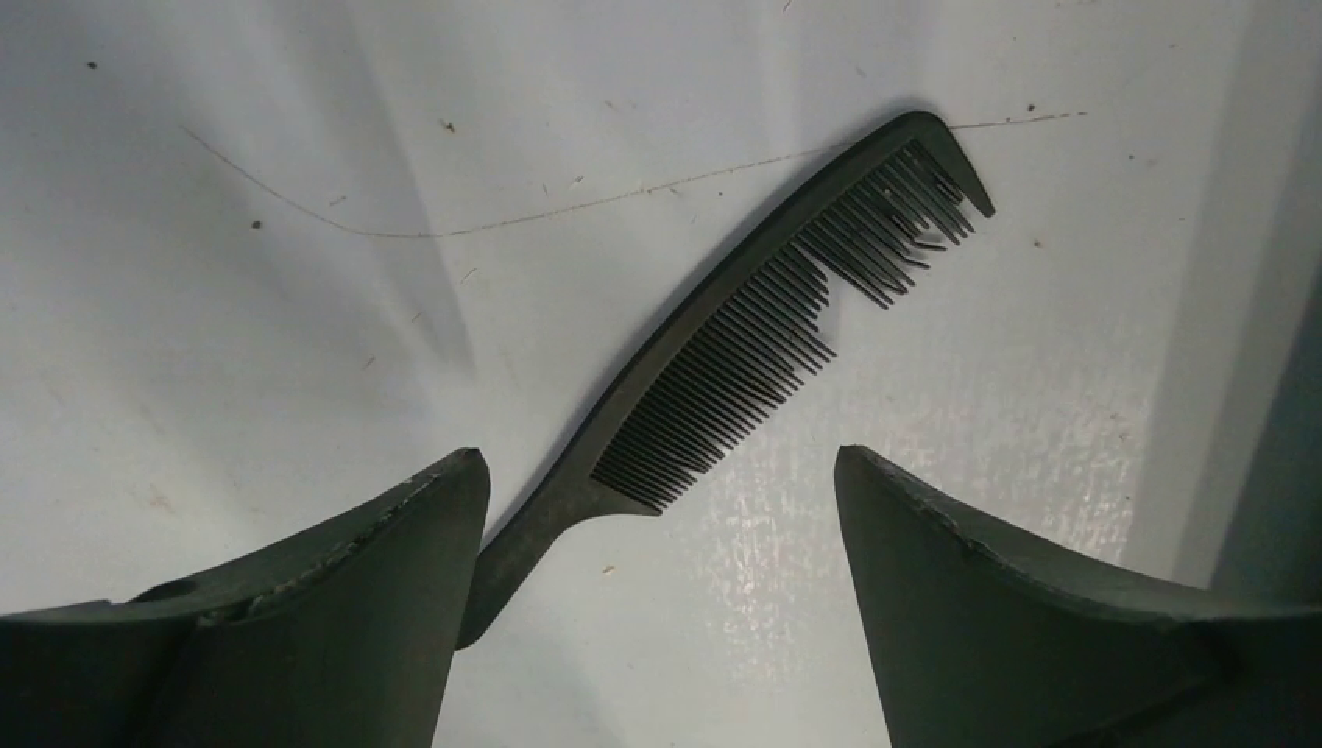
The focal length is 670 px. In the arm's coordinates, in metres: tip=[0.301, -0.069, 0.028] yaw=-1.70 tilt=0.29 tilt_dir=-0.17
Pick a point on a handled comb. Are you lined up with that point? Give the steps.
Handled comb: at (749, 335)
Spot straight below the gripper: (658, 412)
Gap right in the picture ≈ 0.020 m
Gap up in the picture ≈ 0.022 m
Picture right, in the arm's axes = (cos(yaw), sin(yaw)) = (cos(-1.70), sin(-1.70)) = (-0.129, -0.992)
Picture up, in the arm's axes = (-sin(yaw), cos(yaw)) = (0.992, -0.129)
Move = gap right × picture right + gap up × picture up = 0.020 × (-0.129, -0.992) + 0.022 × (0.992, -0.129) = (0.019, -0.023) m
New position = tip + move = (0.301, -0.069) + (0.019, -0.023) = (0.320, -0.092) m
Length of the move = √(0.019² + (-0.023)²) = 0.030 m
Lined up (within 0.02 m)? 0.030 ≥ 0.02, so no
